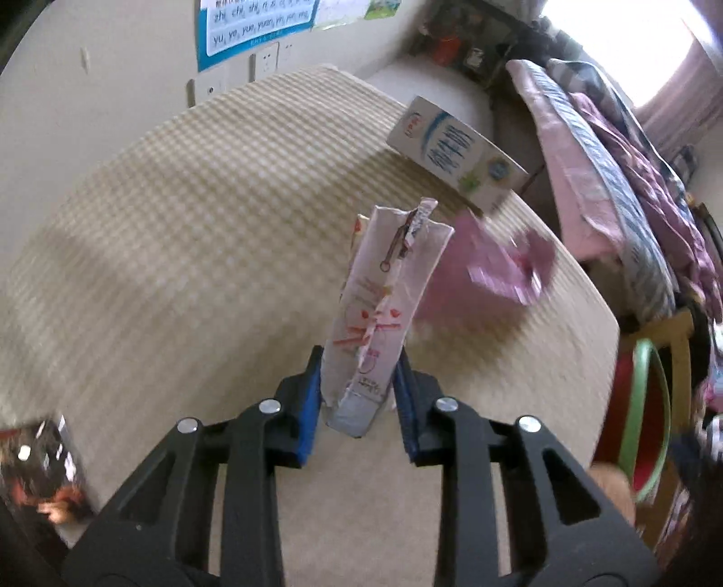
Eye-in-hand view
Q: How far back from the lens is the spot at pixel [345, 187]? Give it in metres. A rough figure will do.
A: ~0.20 metres
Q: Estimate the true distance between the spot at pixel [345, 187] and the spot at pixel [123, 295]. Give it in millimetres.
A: ~177 millimetres
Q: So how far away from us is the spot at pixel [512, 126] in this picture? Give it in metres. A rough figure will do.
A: ~1.09 metres
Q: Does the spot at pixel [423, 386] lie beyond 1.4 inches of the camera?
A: yes
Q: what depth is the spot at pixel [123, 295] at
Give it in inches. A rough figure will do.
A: ~5 inches
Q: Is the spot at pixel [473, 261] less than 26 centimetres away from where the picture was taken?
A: yes
